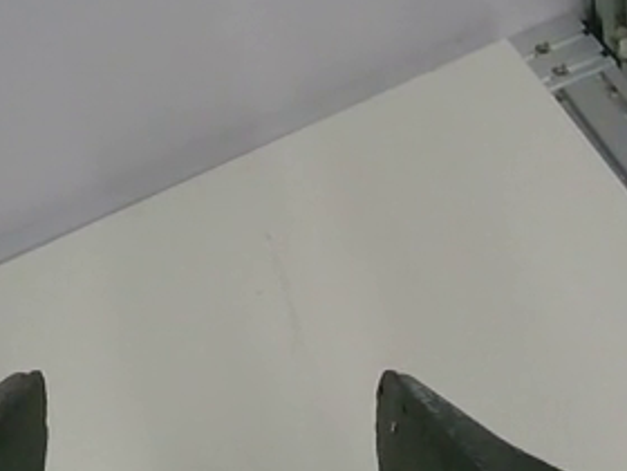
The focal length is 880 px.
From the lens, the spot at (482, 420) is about 19.4 inches away.
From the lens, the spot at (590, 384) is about 19.2 inches away.
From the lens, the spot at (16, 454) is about 4.7 inches away.
